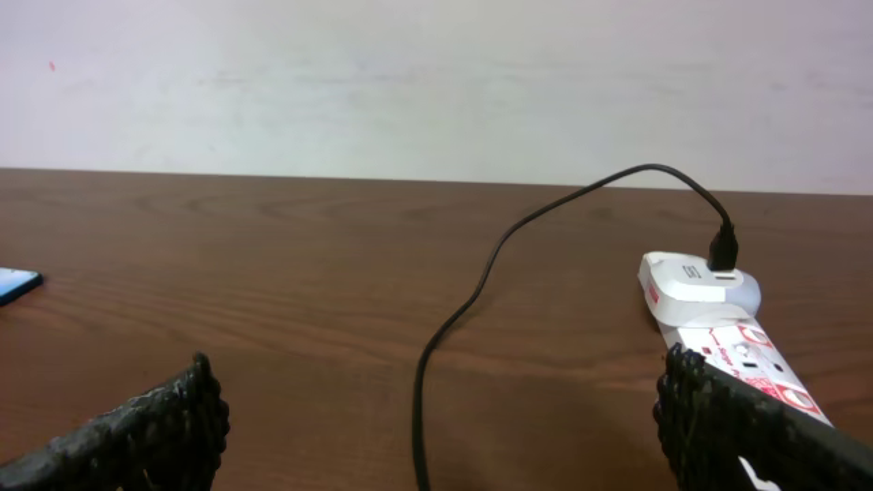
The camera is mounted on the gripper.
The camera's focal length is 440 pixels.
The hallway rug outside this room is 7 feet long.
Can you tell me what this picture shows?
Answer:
A brown wooden surface holds a white power strip with a charger and a black cable plugged in, with two dark gripper fingers in the foreground and a pale wall behind.
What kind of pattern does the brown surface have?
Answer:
Wood grain
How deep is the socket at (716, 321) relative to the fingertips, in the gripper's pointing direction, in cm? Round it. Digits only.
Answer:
19
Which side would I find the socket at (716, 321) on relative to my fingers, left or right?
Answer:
right
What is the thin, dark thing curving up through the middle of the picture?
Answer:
It is a black cable.
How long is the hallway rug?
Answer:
7 feet
